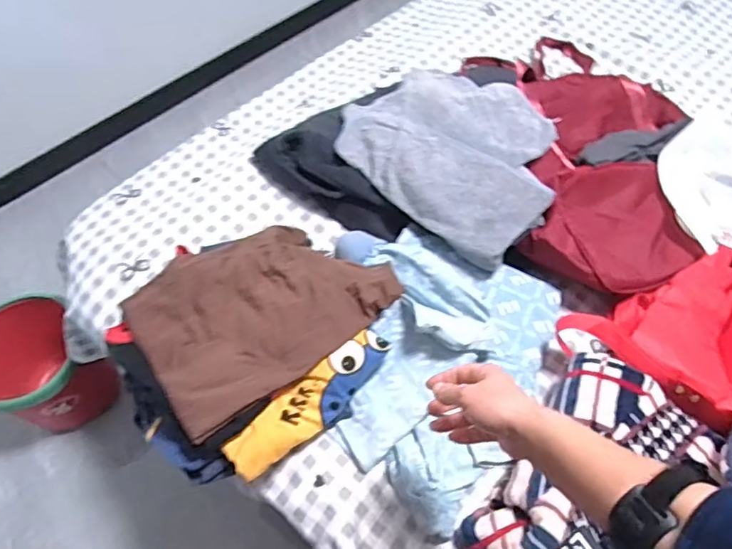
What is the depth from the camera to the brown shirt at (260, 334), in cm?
73.7
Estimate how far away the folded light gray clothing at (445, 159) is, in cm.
84.8
